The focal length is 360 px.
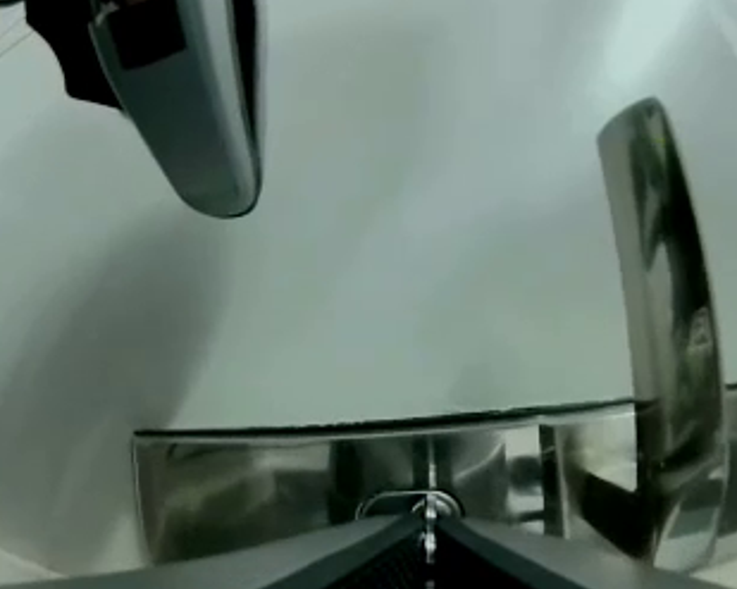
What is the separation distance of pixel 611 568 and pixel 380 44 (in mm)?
253

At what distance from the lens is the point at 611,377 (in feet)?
0.41

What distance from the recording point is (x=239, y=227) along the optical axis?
0.17 meters

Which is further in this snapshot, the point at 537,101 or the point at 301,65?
the point at 301,65

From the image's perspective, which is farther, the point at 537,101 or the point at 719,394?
the point at 537,101

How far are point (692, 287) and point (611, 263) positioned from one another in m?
0.08

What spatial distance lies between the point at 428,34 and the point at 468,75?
0.04m

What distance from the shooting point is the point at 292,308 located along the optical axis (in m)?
0.16

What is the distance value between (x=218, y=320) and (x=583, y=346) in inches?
6.35

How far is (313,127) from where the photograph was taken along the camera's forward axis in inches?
7.24

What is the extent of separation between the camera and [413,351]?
144 millimetres

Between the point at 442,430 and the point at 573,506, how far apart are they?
0.06 metres

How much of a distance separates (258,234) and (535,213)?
128 millimetres

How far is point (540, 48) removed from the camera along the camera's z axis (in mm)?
176

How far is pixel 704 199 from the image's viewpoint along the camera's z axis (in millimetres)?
136

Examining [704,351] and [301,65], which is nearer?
[704,351]

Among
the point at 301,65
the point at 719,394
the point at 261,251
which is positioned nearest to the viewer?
the point at 719,394

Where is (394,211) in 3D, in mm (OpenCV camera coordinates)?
(11, -38, 163)

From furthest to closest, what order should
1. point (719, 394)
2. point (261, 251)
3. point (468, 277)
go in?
point (261, 251), point (468, 277), point (719, 394)

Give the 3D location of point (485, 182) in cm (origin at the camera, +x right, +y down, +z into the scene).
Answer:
(5.2, -5.3, 15.9)

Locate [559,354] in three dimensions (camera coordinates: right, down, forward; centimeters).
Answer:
(7.8, 2.4, 13.3)

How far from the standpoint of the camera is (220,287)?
6.64 inches

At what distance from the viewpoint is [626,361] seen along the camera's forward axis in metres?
0.13
